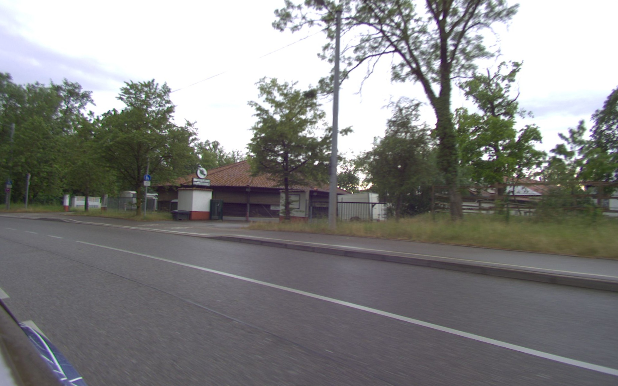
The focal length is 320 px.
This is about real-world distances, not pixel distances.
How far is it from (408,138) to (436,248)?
710cm

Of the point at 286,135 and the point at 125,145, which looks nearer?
the point at 286,135

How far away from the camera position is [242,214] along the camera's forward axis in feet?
85.4

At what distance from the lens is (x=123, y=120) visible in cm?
2286

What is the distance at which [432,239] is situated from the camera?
31.9ft

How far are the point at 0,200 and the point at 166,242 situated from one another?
41.6 m

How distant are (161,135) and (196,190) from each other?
14.1ft

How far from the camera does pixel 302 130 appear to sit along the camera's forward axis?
16.3 m

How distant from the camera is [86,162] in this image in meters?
24.2

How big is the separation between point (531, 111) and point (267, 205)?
92.5 ft

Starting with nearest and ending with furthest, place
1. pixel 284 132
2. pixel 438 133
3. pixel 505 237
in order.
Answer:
pixel 505 237 < pixel 438 133 < pixel 284 132

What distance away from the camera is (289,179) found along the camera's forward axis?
16.4m

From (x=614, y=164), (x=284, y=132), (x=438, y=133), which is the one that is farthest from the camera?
(x=614, y=164)

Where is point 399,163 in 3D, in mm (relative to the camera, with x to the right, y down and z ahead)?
(4188, -1200, 14060)

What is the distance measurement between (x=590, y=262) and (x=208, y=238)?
10209 millimetres

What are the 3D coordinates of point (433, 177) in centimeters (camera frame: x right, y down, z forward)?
(553, -60, 1378)

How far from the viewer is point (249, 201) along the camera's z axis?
84.8 feet

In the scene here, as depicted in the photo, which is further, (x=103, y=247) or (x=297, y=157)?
(x=297, y=157)

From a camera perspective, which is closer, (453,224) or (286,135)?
(453,224)

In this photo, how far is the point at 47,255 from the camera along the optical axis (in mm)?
8138

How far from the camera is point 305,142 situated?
46.4ft

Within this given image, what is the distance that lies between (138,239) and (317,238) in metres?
6.23

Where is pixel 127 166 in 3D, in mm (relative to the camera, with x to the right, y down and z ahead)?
(-11203, -1571, 20318)
